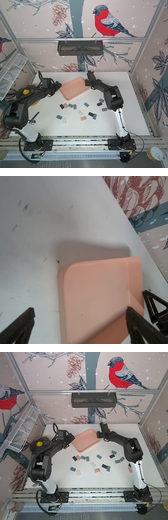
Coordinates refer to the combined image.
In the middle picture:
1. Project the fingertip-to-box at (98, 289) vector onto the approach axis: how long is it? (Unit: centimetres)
Roughly 11.8cm ahead of the tips.
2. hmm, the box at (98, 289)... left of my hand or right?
For the box at (98, 289), it's right.
